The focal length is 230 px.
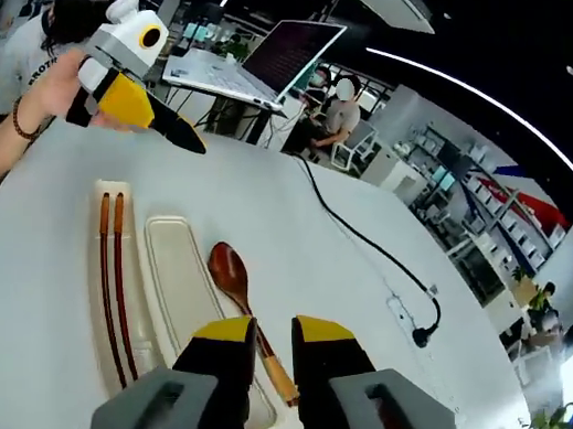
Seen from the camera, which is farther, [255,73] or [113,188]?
[255,73]

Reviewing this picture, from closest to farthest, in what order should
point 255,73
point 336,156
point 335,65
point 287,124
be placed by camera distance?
point 255,73 < point 287,124 < point 336,156 < point 335,65

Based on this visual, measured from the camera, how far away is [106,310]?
0.137 m

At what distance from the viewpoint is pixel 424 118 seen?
15.013 ft

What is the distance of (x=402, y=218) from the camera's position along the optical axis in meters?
0.756

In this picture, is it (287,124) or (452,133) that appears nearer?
(287,124)

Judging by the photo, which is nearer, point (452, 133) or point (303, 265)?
point (303, 265)

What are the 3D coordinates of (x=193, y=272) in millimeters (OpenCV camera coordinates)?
(-94, 60, 218)

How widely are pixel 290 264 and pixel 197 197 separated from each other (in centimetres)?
15.9

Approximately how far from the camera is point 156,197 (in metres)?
0.266

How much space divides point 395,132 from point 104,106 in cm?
595.6

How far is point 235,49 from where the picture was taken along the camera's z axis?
2.466 m

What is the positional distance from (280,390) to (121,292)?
0.164m

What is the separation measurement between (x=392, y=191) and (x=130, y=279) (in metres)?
3.632

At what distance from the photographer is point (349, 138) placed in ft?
8.082

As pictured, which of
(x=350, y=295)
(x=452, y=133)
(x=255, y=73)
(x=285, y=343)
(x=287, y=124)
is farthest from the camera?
(x=452, y=133)

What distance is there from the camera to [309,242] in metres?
0.367

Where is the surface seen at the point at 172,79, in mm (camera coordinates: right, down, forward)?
(-203, -245, 333)

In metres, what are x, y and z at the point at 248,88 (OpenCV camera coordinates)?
(-0.084, -0.290, 0.475)

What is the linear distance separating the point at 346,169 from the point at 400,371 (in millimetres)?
2399

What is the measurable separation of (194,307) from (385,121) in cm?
615.3

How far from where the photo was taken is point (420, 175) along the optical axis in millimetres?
3376

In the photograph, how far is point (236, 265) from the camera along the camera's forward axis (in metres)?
0.236
